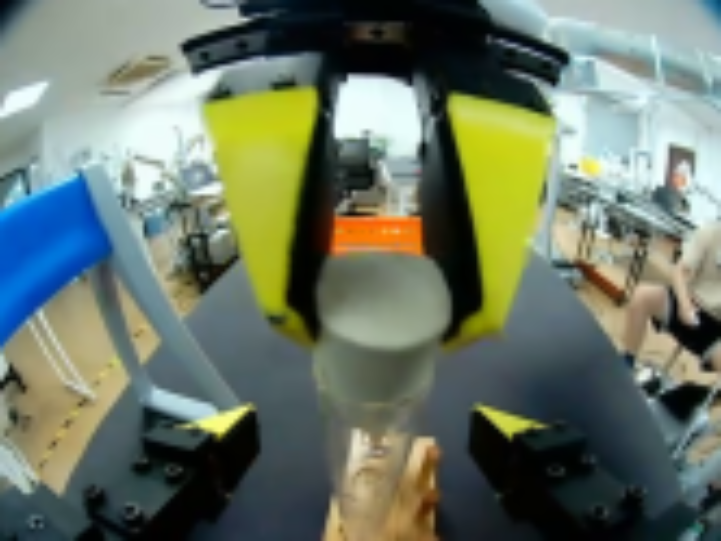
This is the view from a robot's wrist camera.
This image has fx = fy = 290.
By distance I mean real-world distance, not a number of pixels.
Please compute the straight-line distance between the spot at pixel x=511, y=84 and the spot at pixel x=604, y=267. 3.242 m.
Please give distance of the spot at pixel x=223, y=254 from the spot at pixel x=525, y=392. 2.526 m.
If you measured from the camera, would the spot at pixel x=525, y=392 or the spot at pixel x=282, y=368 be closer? The spot at pixel x=525, y=392.
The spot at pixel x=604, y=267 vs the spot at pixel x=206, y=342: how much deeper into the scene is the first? 1.843 m.
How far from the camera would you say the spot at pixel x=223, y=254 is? 2.359 m.
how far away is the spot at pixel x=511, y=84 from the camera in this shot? 0.077 m.
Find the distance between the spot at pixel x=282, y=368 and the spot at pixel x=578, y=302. 0.494 m.
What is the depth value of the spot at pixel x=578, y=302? 0.410 m.
